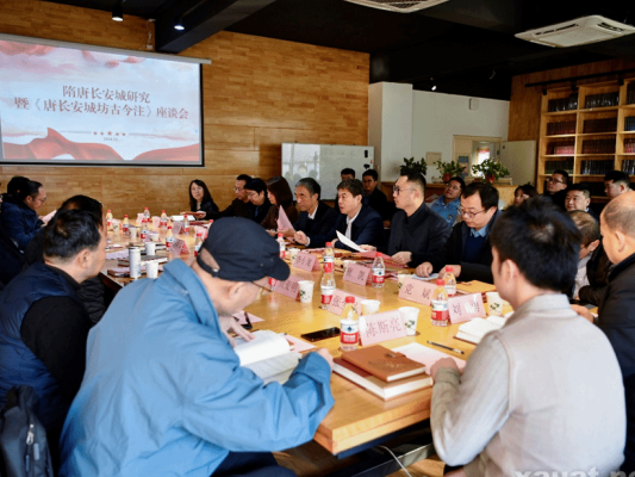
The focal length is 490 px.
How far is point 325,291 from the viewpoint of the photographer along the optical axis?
7.97 feet

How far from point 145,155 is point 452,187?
14.3ft

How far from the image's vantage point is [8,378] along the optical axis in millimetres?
1559

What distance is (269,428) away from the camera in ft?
3.74

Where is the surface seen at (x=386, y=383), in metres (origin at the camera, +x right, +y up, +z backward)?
(0.21, -0.43, -1.46)

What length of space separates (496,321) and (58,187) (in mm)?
6217

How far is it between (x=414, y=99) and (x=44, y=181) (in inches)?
260

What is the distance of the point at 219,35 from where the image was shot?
7416 millimetres

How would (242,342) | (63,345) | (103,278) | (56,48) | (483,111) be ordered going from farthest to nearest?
1. (483,111)
2. (56,48)
3. (103,278)
4. (242,342)
5. (63,345)

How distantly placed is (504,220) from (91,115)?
661 cm

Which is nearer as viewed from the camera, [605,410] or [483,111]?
[605,410]

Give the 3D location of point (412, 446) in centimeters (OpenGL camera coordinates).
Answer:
(50, -108, -253)

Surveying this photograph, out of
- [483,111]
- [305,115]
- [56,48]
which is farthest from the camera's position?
[483,111]

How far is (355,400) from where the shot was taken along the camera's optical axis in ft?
4.74

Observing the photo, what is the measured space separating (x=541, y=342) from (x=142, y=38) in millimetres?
7178

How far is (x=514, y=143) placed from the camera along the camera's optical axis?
10.2 meters

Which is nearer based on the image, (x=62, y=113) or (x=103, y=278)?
(x=103, y=278)

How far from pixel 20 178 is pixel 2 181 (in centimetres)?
173

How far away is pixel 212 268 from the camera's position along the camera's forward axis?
1270 mm

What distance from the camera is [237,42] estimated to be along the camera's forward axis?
7574mm

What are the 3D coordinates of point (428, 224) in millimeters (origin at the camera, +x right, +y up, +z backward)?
(833, 103, -3649)

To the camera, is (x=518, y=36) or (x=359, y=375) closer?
(x=359, y=375)

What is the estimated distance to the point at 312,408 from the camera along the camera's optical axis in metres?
1.25
